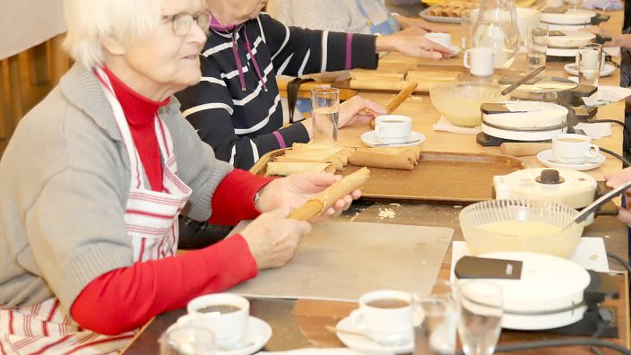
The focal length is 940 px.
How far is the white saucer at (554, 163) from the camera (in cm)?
201.0
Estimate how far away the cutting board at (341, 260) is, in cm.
155.8
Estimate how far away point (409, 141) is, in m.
2.18
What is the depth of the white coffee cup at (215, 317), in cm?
125.5
